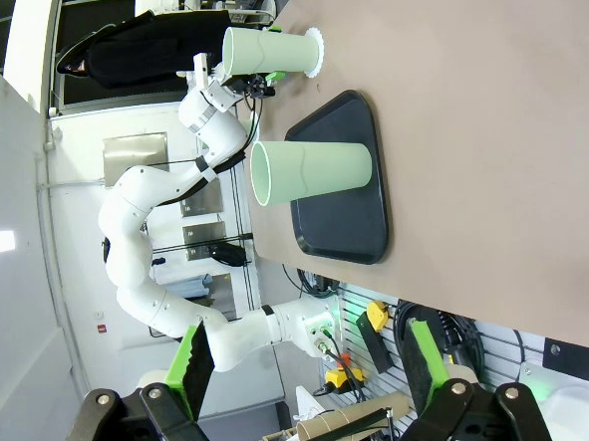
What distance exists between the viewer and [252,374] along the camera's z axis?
454.8 cm

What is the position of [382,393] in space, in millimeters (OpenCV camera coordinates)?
(221, 438, 826)

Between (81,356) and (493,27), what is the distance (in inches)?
189.15

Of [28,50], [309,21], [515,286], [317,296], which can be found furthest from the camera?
[28,50]

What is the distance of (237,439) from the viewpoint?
4.466 m

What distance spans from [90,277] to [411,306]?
162.26 inches

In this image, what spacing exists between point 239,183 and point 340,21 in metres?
3.852

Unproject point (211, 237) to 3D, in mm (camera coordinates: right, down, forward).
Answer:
(-970, 196, 4163)

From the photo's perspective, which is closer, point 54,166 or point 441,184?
point 441,184

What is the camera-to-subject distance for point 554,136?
24.1cm

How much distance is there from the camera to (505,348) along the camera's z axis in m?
0.469

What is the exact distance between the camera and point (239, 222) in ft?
14.081

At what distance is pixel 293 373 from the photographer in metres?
4.166

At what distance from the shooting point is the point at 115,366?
3.842 metres

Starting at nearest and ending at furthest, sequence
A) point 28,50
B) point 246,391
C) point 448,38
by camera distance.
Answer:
point 448,38
point 28,50
point 246,391

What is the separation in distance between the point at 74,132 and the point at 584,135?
462.5 centimetres

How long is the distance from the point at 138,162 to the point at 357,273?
3979 millimetres

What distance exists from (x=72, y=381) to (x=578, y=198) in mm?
4781

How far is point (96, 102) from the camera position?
3.814 m

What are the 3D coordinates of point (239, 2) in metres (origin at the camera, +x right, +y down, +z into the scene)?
(-0.541, -2.126, 3.059)

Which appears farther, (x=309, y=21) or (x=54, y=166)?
(x=54, y=166)

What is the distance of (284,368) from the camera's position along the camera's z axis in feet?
14.617
